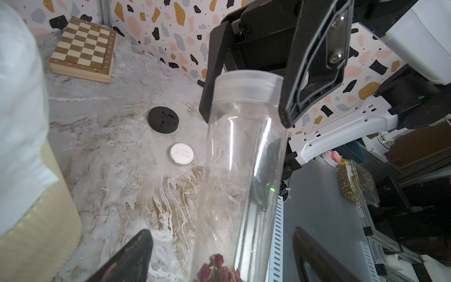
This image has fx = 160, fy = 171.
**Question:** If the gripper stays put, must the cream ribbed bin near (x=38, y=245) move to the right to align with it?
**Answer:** Yes.

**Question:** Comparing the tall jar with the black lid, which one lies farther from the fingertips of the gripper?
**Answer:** black lid

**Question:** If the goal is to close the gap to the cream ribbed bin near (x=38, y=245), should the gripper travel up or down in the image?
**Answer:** down

